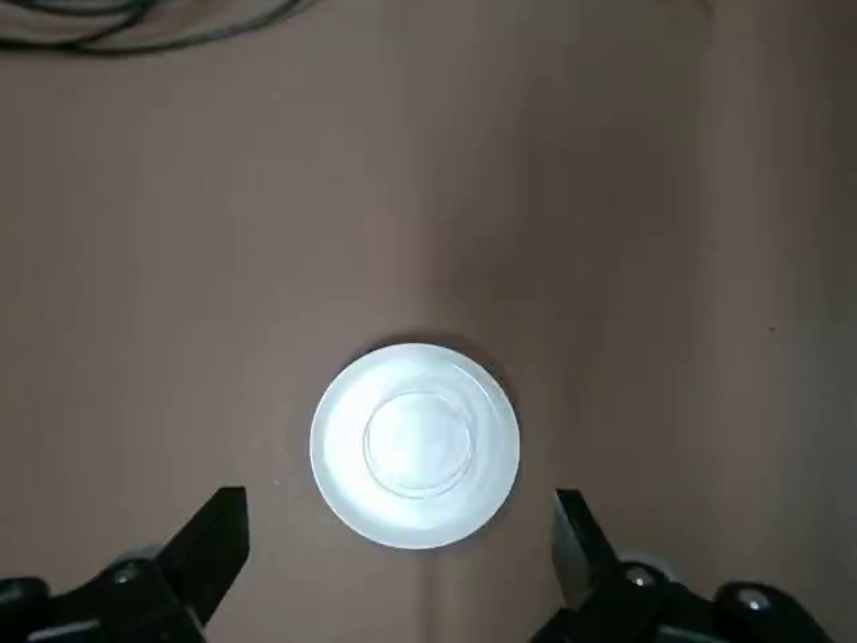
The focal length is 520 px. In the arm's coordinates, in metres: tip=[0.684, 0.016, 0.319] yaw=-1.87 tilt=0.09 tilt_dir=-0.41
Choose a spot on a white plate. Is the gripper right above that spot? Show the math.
White plate: at (415, 438)
Going straight down, the gripper lands at: (424, 371)
Gap right in the image ~ -0.008 m
Gap up in the image ~ -0.062 m
Image right, in the arm's axes = (cos(yaw), sin(yaw)) = (cos(-1.87), sin(-1.87)) = (-0.295, -0.956)
Image up, in the arm's axes = (-sin(yaw), cos(yaw)) = (0.956, -0.295)
Move = gap right * image right + gap up * image up = -0.008 * (-0.295, -0.956) + (-0.062) * (0.956, -0.295) = (-0.057, 0.026) m
Target = tip + move = (0.684, 0.016) + (-0.057, 0.026) = (0.627, 0.042) m
Distance to move = sqrt((-0.057)**2 + 0.026**2) = 0.063 m
Lined up (within 0.02 m)? 0.063 >= 0.02, so no
